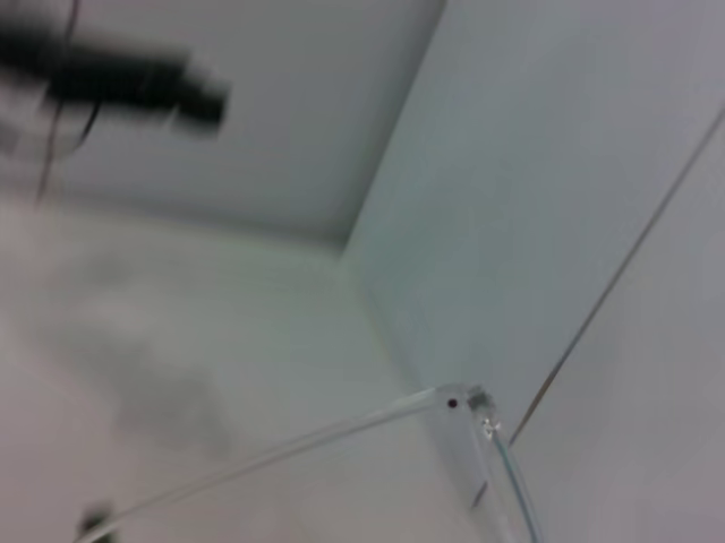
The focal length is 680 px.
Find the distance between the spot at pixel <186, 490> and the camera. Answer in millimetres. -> 490 millimetres.
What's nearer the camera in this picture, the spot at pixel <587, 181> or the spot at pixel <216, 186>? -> The spot at pixel <587, 181> is nearer the lens.
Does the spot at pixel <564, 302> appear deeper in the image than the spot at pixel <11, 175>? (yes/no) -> no
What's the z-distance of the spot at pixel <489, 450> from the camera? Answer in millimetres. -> Roughly 564 millimetres.
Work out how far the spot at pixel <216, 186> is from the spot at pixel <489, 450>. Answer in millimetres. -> Roughly 459 millimetres in a straight line.
